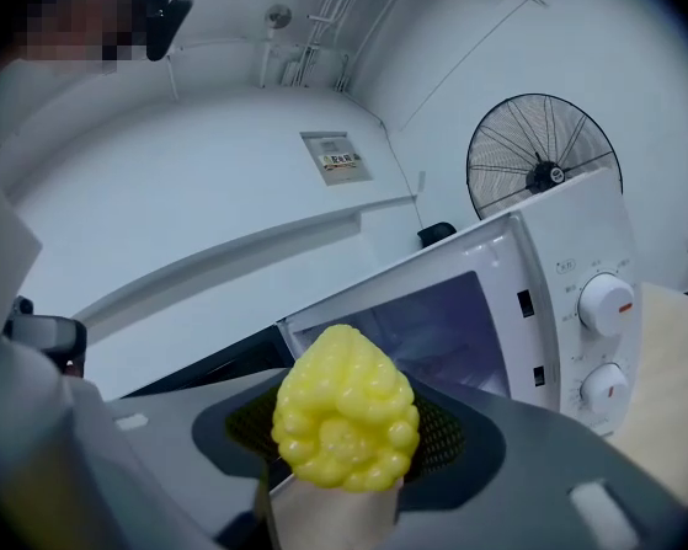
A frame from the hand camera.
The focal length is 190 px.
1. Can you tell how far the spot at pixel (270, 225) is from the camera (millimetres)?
That's 993 millimetres.
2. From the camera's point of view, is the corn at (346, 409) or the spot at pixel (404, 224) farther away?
The more distant is the spot at pixel (404, 224).
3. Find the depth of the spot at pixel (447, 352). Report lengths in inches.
It's 12.5 inches away.
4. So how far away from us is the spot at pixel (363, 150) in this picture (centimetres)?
It's roughly 143.7 centimetres from the lens.
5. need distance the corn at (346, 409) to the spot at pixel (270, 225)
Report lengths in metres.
Straight line: 1.072 metres.
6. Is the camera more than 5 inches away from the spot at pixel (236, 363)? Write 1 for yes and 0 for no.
1
